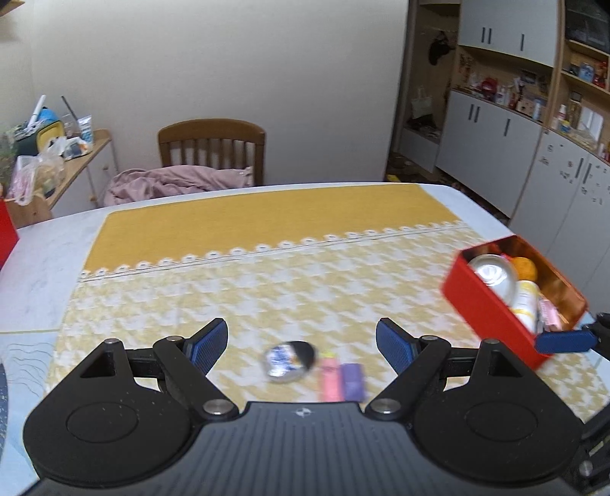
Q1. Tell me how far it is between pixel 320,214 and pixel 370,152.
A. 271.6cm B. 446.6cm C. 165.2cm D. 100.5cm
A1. D

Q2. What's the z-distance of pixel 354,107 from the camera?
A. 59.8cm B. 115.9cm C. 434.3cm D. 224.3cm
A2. B

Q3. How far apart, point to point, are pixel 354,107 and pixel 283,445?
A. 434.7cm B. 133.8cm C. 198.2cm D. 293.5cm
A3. B

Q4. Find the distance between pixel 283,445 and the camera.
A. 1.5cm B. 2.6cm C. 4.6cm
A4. C

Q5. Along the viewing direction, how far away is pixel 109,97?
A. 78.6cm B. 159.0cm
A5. A

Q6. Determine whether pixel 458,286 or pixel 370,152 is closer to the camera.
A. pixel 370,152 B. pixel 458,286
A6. B

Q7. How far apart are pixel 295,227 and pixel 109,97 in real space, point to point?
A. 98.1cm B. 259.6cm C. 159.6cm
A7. A

